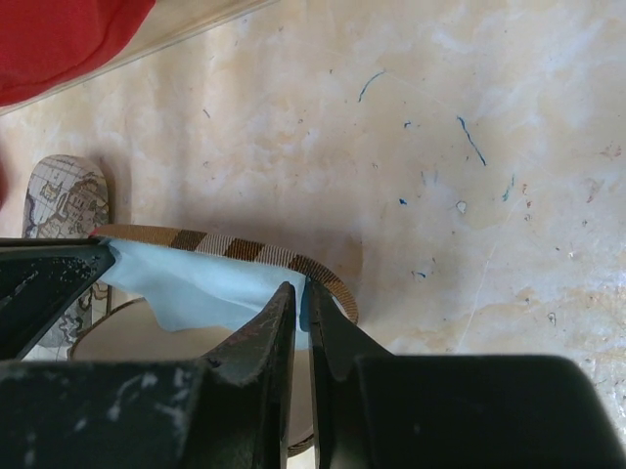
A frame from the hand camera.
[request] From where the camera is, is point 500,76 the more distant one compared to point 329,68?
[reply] no
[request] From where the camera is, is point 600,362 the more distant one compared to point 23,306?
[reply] no
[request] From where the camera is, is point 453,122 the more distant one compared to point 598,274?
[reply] yes
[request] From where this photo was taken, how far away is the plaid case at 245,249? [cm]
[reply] 16.8 cm
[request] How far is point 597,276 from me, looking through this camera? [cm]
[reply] 14.3 cm
